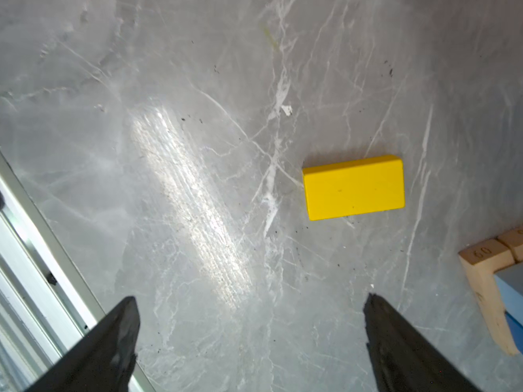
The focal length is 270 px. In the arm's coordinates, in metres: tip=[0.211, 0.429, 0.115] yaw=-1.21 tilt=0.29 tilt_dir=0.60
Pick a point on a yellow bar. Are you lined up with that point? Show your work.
Yellow bar: at (354, 187)
Where the gripper would land: (259, 207)
Gap right in the picture ≈ 0.061 m
Gap up in the picture ≈ 0.019 m
Picture right, in the arm's axes = (cos(yaw), sin(yaw)) = (cos(-1.21), sin(-1.21)) = (0.353, -0.936)
Picture up, in the arm's axes = (-sin(yaw), cos(yaw)) = (0.936, 0.353)
Move = gap right × picture right + gap up × picture up = 0.061 × (0.353, -0.936) + 0.019 × (0.936, 0.353) = (0.039, -0.050) m
Goal = tip + move = (0.211, 0.429) + (0.039, -0.050) = (0.250, 0.379) m
Distance to move = √(0.039² + (-0.050)²) = 0.063 m
Lined up (within 0.02 m)? 0.063 ≥ 0.02, so no
